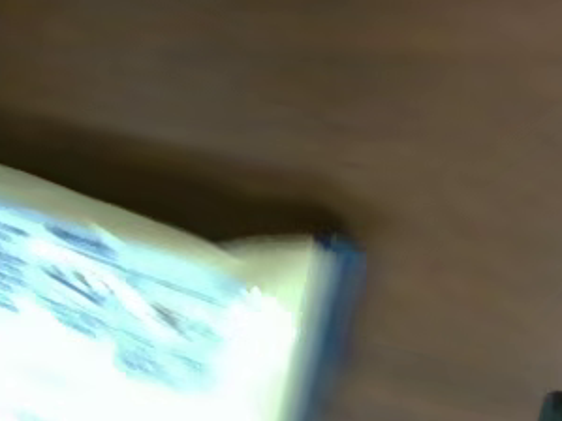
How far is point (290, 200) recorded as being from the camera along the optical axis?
7.50 inches

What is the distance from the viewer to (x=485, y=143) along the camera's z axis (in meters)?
0.168

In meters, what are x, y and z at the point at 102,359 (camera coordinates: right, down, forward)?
(-0.056, 0.046, 0.187)

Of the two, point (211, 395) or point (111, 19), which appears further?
point (111, 19)

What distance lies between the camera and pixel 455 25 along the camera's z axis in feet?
0.542

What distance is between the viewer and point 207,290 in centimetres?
17.2

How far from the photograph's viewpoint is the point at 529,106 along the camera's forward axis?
16.2 cm

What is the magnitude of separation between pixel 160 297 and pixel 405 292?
0.235 ft

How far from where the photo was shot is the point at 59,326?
0.190 metres

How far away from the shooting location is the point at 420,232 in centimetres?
17.8

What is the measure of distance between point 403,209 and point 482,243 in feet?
0.076

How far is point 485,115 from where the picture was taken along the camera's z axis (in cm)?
16.6

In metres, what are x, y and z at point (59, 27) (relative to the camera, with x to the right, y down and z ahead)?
(-0.079, -0.065, 0.211)

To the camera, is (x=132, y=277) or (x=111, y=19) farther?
(x=111, y=19)

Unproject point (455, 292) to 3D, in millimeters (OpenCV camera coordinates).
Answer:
(49, 23, 177)

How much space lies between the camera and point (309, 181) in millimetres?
187

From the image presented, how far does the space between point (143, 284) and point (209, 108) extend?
2.37 inches

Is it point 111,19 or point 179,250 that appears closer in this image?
point 179,250

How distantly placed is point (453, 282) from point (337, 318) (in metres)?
0.037

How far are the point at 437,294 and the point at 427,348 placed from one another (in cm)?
1.7

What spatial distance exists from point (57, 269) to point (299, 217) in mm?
78
